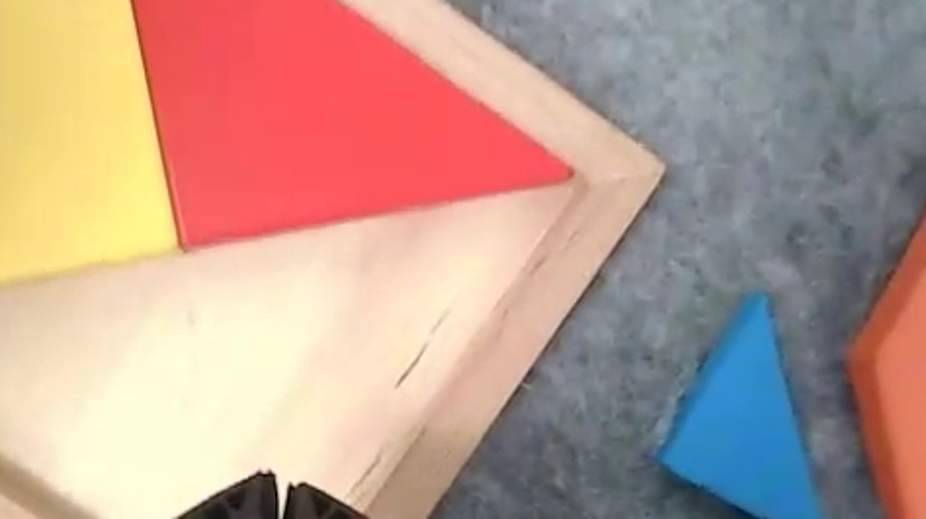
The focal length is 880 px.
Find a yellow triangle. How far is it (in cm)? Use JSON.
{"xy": [16, 153], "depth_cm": 14.8}
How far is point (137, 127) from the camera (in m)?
0.15
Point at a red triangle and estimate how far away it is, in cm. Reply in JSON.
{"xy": [290, 92], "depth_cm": 15.0}
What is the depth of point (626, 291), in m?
0.16
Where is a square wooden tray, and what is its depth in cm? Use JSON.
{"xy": [522, 315], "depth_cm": 15.3}
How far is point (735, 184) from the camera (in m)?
0.16
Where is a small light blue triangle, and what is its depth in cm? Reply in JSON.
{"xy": [747, 412], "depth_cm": 15.6}
